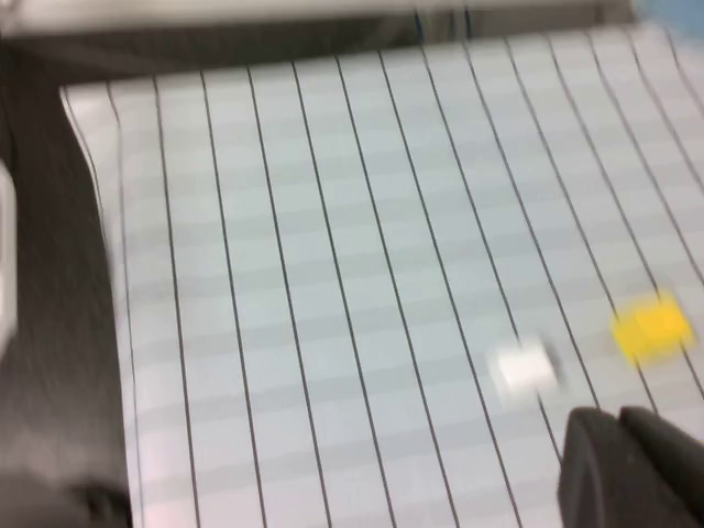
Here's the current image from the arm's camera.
which of pixel 417,288 and pixel 591,453 does the camera see from farther away
pixel 417,288
For this image, is pixel 28,260 less than 30 centimetres away from the camera? Yes or no?
No
Next: pixel 395,496 or pixel 99,238, which is closer to the camera?
pixel 395,496
Give me the range from the camera to pixel 548,323. Answer in cm. Digits only.
50.7
Let me know the depth of pixel 116,266. Answer in cm. Digits only.
50.3
How much distance lies between pixel 548,323 and pixel 395,496, point to point? Answer in cm. Digits only.
17.6
